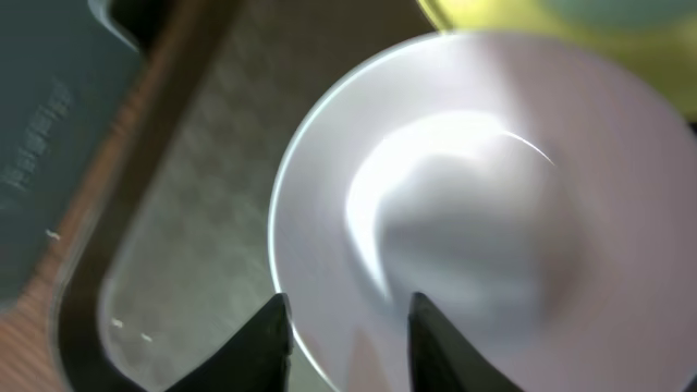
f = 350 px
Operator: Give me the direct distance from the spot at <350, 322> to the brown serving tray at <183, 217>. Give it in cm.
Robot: 9.7 cm
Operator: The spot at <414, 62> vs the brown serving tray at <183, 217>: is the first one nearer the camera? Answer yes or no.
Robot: Yes
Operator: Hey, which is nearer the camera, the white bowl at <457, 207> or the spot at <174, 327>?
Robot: The white bowl at <457, 207>
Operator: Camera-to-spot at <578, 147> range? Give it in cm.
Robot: 11.3 cm
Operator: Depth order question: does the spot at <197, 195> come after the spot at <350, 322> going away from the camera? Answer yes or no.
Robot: Yes
